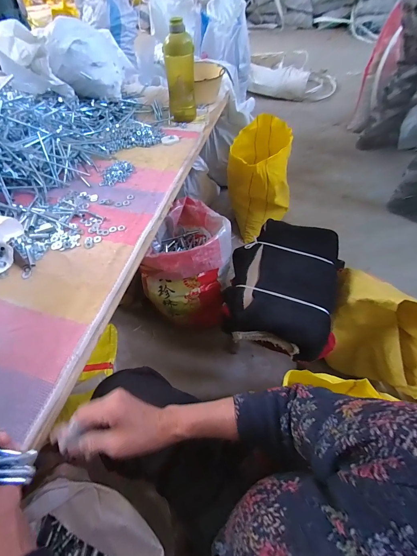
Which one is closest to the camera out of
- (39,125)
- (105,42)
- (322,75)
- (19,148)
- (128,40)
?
(19,148)

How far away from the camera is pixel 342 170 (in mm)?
1511

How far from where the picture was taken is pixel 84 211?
0.656 m

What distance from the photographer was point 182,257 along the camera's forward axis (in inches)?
27.76

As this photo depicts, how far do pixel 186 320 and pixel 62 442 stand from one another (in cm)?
67.5

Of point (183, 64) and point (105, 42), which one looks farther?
point (105, 42)

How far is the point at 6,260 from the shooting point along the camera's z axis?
56.0cm

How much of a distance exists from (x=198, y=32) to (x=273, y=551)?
1.991 metres

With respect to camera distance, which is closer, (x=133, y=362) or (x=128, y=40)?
(x=133, y=362)

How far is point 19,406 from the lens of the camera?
1.354ft

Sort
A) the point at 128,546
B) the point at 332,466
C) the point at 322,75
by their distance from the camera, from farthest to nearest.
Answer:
the point at 322,75
the point at 128,546
the point at 332,466

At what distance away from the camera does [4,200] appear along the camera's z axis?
2.192 ft

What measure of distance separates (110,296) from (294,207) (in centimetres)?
118.3

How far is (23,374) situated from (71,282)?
0.616 feet

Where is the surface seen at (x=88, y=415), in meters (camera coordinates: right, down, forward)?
(-0.148, 0.167, 0.324)

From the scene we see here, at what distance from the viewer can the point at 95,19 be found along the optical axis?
1.233 meters

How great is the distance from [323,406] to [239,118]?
1133mm

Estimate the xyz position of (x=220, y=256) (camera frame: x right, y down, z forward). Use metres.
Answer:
(0.033, -0.063, 0.762)

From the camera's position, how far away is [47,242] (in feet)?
1.972

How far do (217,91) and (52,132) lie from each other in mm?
636

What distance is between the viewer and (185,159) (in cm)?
78.7

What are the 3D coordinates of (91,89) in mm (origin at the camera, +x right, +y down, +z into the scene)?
(-432, -696, 920)

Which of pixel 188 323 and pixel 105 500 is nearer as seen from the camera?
pixel 105 500
